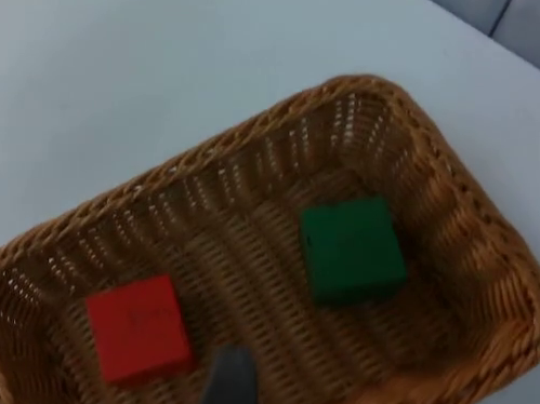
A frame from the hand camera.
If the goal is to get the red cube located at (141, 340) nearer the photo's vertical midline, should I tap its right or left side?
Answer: left
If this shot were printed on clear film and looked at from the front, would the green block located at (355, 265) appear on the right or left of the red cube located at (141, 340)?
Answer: right
